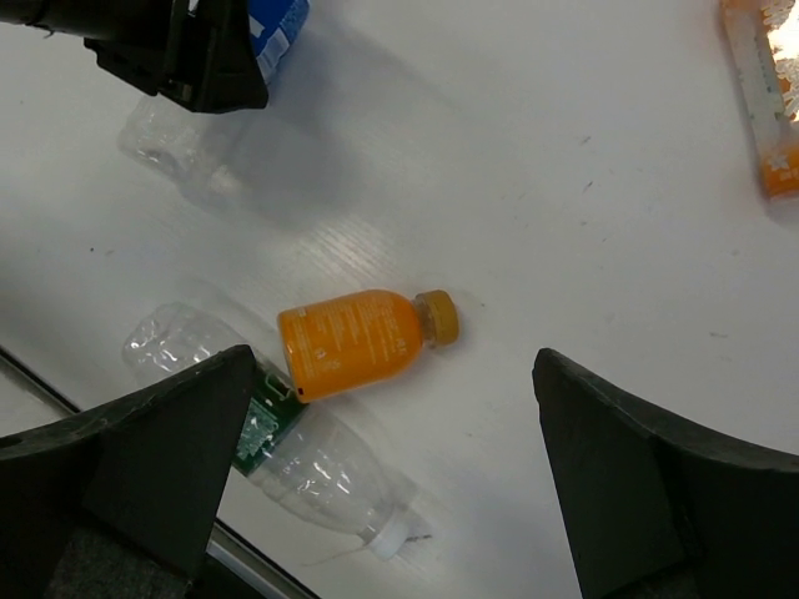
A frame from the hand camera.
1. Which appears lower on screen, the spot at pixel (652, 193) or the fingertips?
The fingertips
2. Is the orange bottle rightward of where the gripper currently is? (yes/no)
No
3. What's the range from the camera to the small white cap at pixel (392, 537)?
32.7 centimetres
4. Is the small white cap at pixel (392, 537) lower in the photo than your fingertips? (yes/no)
Yes
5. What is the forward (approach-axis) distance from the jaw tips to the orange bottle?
9.5 centimetres
